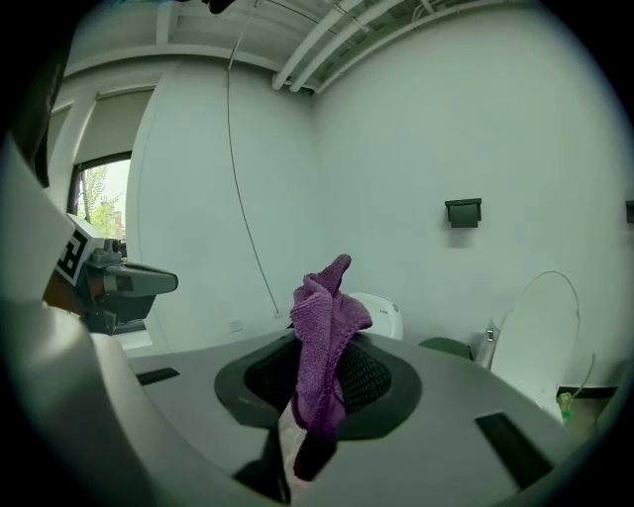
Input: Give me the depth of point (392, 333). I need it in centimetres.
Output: 62.0 centimetres
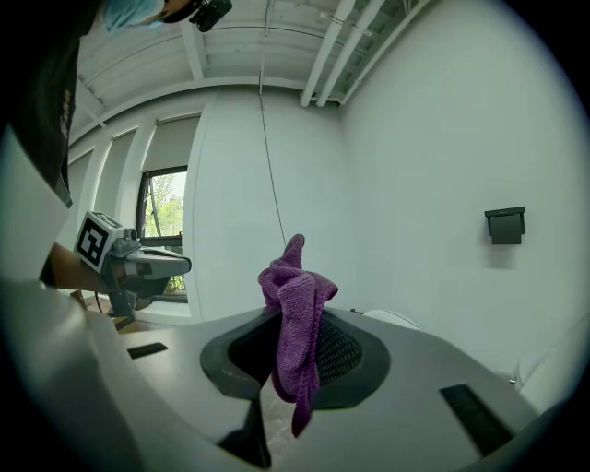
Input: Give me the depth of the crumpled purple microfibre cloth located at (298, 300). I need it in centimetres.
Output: 8.6 centimetres
